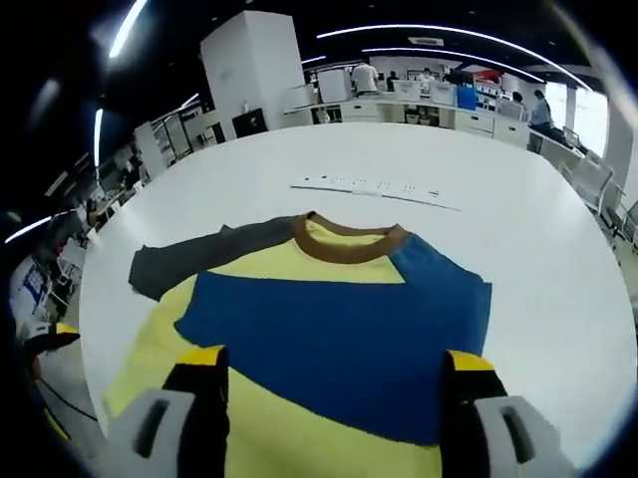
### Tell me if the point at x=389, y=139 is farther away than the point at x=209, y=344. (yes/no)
Yes

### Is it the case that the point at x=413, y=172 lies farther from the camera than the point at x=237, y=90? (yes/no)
No

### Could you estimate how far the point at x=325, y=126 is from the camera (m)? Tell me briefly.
Its depth is about 0.778 m.

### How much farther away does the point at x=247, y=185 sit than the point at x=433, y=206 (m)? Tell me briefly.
Depth difference is 0.162 m.

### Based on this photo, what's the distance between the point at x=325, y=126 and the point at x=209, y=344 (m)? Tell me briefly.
They're about 0.887 m apart.

